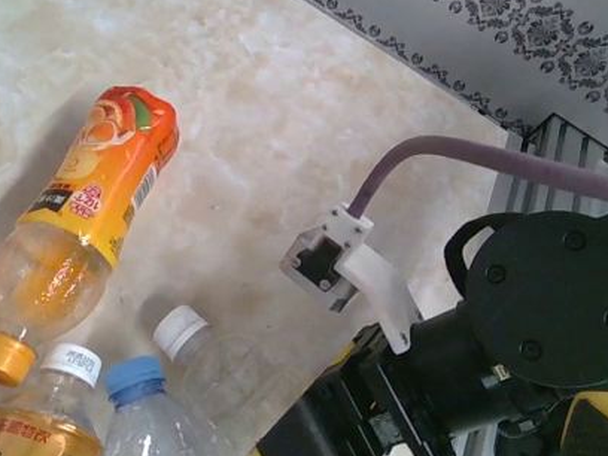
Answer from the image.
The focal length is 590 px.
After turning this image a quarter turn counterclockwise, is the white cap located at [181, 324] above or below the orange-labelled bottle located at [48, 273]? Answer: above
If this photo were flipped top to bottom, which half would the white cap located at [181, 324] appear in, right or left? Answer: left
Measuring sideways from the orange-labelled bottle located at [48, 273], which edge of the frame, left or right, could a ruler reach only in the longest distance? Answer: right
